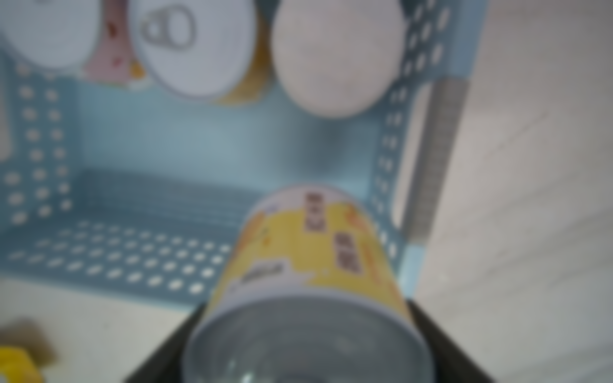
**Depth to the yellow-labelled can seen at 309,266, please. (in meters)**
0.062

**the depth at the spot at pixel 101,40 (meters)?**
0.130

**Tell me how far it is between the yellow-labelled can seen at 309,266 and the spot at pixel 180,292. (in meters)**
0.129

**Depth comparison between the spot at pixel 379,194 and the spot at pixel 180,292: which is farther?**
spot at pixel 379,194

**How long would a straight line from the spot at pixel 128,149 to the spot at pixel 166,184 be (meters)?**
0.044

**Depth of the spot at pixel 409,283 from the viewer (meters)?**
0.130

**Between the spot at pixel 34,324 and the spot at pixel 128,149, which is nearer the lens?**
spot at pixel 128,149

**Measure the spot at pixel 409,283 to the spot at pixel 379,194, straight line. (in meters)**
0.064

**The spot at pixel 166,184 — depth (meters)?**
0.214

